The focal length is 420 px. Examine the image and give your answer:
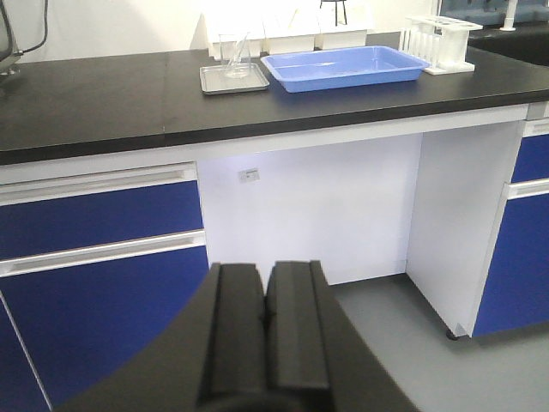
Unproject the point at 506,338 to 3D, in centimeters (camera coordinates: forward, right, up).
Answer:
(122.0, 69.0, -43.3)

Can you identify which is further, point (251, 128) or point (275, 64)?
point (275, 64)

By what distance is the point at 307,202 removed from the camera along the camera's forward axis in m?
1.26

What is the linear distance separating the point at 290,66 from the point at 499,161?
530 millimetres

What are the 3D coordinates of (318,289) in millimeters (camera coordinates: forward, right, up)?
(105, 13, -25)

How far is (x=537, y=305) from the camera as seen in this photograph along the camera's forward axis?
1.13 meters

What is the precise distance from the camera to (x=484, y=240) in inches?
40.59

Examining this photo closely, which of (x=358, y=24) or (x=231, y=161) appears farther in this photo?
(x=358, y=24)

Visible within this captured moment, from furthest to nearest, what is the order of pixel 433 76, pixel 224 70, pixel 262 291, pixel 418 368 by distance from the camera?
1. pixel 418 368
2. pixel 224 70
3. pixel 433 76
4. pixel 262 291

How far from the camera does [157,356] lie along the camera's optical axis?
3.03 inches

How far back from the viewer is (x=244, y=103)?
0.83 m

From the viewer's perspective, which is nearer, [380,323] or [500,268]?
[500,268]

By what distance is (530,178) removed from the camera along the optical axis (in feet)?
3.03

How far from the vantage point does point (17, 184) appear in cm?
70.9

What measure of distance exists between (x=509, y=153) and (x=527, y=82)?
148 mm

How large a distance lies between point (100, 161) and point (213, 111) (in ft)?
0.72

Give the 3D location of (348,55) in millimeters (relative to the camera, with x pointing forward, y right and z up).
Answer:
(1072, 209, 336)

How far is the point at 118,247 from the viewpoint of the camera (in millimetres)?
796

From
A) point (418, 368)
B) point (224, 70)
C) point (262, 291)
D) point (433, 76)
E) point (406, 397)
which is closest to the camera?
point (406, 397)

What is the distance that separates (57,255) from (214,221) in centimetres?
50.9

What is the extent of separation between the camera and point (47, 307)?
32.28 inches

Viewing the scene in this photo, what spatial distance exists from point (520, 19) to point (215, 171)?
113.2 centimetres

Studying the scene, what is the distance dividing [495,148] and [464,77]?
0.581 feet
